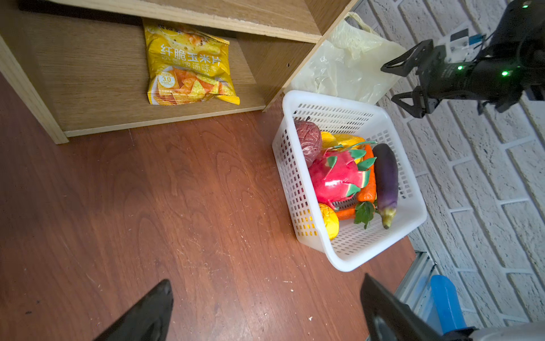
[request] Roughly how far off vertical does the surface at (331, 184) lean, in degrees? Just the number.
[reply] 43
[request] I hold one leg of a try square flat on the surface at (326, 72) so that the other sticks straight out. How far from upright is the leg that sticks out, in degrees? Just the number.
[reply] 21
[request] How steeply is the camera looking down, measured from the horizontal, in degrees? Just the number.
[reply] 51
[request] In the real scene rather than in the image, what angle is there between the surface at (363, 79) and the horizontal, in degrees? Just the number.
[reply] 73
